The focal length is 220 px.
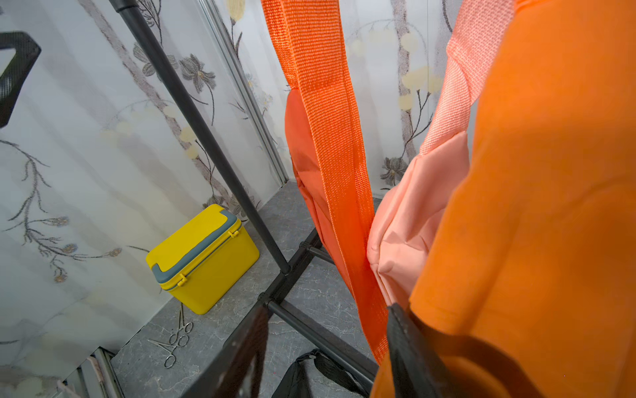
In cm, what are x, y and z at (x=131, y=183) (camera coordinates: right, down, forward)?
(-52.1, -2.4, 60.8)

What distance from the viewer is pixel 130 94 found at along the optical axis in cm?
58.3

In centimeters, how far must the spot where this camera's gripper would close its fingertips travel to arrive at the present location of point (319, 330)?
44.0

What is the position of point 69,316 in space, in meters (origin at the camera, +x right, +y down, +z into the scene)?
(-0.624, 0.285, 0.552)

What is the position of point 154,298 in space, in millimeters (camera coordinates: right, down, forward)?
(-516, 304, 687)

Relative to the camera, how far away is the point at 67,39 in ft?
1.60

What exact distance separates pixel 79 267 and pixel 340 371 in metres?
0.66

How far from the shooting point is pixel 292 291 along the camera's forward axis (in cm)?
56.1

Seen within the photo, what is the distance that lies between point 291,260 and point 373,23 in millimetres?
555

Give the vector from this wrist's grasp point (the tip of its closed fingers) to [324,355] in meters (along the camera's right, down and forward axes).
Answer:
(0.003, 0.241, 0.335)

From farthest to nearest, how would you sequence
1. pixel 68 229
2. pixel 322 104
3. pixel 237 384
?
pixel 68 229 > pixel 322 104 > pixel 237 384

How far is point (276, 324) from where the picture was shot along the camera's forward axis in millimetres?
508

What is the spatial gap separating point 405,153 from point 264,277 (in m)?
0.51

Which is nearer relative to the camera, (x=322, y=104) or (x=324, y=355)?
(x=322, y=104)

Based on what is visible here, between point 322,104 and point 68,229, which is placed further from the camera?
point 68,229

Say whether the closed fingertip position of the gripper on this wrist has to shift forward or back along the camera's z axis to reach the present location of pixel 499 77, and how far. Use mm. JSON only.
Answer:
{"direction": "back", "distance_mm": 22}

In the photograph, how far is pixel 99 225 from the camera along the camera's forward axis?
0.57m

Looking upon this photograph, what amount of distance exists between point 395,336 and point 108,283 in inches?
31.94

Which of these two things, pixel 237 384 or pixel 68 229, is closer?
pixel 237 384

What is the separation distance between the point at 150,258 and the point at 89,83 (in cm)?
41.1

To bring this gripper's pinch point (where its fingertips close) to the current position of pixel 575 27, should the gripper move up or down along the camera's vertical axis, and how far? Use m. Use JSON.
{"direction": "up", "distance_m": 0.092}

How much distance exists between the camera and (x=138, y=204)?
627 mm

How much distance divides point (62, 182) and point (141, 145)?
0.572ft

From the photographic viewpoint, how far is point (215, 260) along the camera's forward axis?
570mm

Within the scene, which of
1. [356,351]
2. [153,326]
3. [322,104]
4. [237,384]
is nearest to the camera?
[237,384]

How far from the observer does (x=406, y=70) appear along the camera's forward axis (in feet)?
1.67

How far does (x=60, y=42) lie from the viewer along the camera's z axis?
48.2 centimetres
